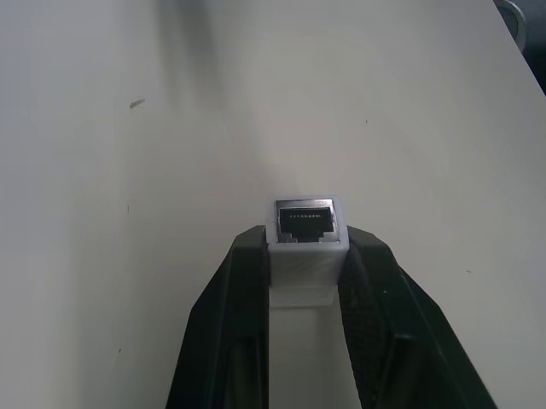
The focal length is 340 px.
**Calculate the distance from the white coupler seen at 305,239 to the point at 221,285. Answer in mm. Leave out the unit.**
25

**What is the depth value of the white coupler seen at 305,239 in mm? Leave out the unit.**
83

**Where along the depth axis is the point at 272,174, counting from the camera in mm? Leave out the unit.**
135

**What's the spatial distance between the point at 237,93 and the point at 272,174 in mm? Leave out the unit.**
45

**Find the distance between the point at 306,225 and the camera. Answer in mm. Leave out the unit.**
83

